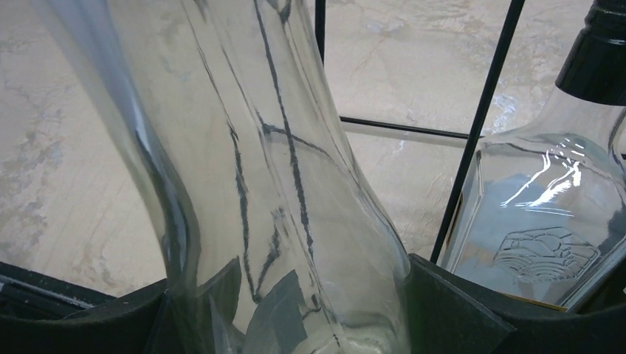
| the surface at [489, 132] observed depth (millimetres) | 312 |
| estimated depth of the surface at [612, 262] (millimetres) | 138 |
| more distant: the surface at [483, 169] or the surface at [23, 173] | surface at [23, 173] |
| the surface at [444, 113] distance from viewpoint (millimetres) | 324 |
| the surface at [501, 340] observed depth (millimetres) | 69 |
